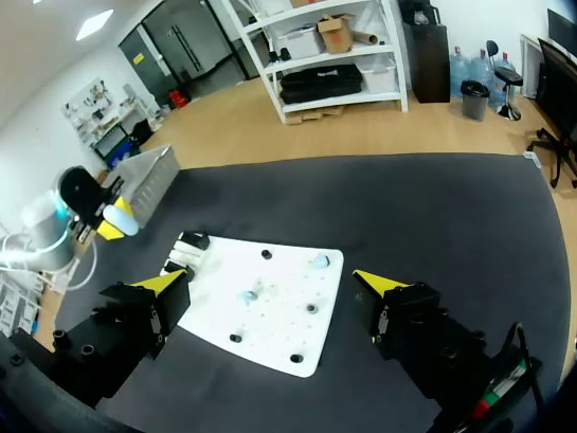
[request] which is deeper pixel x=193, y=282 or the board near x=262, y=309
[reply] pixel x=193, y=282
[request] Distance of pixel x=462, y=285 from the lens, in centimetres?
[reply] 19.5cm from the camera.
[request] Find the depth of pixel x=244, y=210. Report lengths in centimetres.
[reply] That's 38.7cm.
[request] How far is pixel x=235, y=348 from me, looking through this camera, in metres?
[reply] I'd say 0.241m.
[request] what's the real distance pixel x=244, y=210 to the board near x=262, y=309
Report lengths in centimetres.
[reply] 18.4cm or so.
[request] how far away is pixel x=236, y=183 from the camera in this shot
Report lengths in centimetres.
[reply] Roughly 44.0cm.
